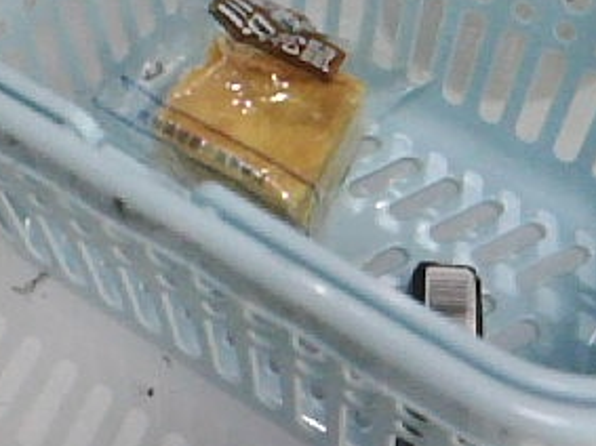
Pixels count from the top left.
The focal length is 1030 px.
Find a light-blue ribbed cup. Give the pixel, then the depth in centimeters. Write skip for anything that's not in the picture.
skip
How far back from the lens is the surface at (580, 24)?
about 40.7 centimetres
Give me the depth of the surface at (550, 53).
about 43.3 centimetres
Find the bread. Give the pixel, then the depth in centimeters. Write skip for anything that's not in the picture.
(255, 114), 43.8 centimetres
